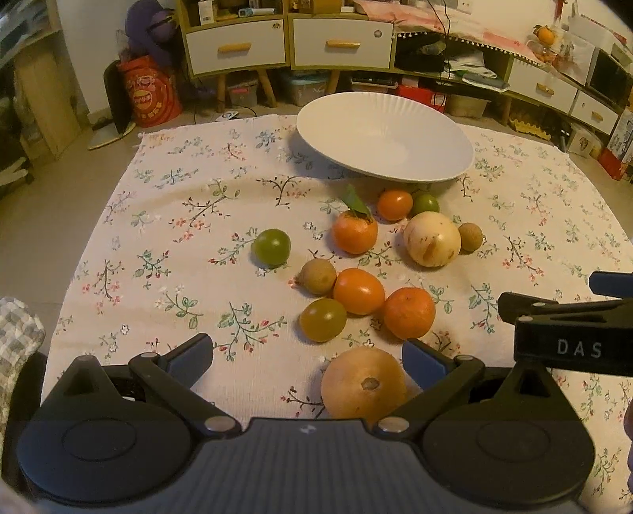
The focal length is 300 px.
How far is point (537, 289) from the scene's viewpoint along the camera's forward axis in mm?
217

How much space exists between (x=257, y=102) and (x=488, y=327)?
1228 mm

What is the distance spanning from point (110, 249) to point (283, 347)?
20.4 cm

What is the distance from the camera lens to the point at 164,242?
255mm

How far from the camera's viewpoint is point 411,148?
13.04 inches

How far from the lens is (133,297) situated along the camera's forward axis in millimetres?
222

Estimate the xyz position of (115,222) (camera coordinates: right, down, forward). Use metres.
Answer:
(-0.213, -0.054, 0.274)

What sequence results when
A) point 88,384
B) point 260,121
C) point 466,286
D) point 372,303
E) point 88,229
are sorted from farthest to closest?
1. point 88,229
2. point 260,121
3. point 466,286
4. point 372,303
5. point 88,384

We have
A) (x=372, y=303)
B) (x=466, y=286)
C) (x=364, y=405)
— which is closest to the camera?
(x=364, y=405)

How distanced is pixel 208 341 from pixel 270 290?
0.310 feet

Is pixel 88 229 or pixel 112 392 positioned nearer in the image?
pixel 112 392

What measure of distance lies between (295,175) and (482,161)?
257 mm

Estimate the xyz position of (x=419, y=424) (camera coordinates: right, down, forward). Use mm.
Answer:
(27, 37, 60)

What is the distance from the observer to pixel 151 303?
8.64 inches

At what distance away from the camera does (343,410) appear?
147 mm

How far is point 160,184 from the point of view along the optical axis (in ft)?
0.993

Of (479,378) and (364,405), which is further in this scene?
(364,405)

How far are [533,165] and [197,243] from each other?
1.585ft

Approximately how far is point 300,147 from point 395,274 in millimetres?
189

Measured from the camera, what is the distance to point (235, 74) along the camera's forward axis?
0.963 meters

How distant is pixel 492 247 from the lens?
0.245 m

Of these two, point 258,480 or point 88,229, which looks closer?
point 258,480

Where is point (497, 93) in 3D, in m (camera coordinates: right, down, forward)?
(0.855, -0.797, 0.942)
